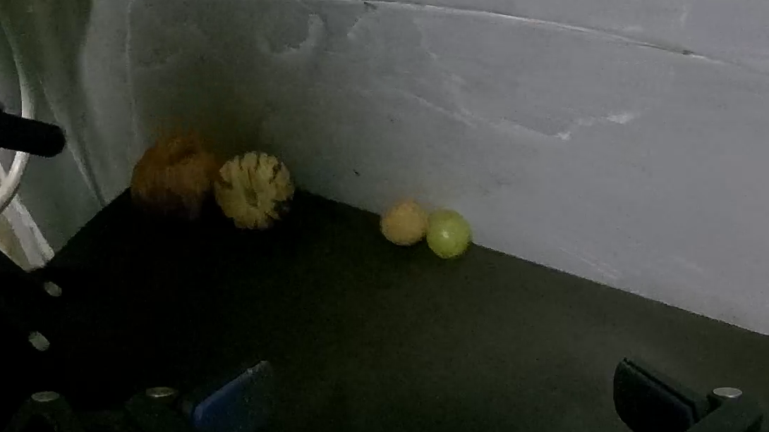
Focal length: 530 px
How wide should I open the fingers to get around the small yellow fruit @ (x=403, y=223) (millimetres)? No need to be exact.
28
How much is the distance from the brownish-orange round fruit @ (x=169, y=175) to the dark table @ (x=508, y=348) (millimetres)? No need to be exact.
228
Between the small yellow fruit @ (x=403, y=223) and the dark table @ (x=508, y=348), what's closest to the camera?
dark table
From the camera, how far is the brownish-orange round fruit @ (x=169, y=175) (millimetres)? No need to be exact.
302
